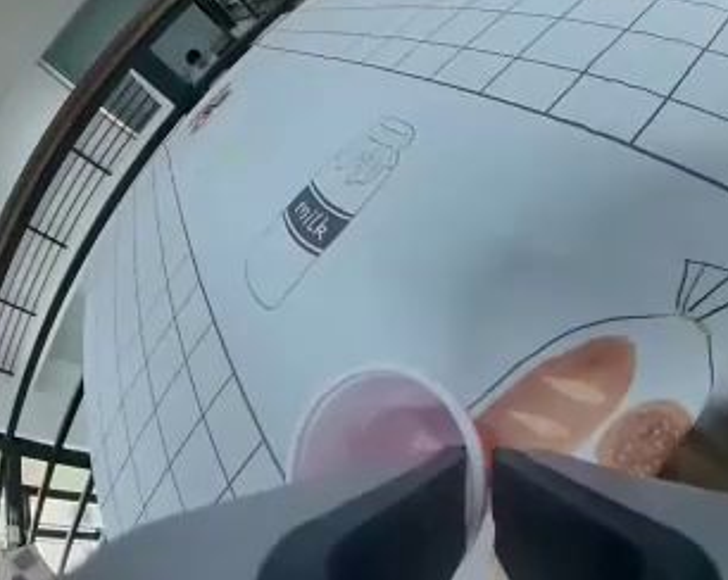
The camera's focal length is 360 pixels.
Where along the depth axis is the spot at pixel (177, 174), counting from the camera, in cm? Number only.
59.8

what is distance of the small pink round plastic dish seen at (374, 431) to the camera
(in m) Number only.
0.125

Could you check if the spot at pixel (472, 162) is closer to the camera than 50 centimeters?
Yes

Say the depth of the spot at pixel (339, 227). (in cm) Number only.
28.7

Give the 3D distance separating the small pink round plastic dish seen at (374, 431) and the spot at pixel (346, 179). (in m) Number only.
0.233

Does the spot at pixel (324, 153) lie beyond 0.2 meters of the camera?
Yes

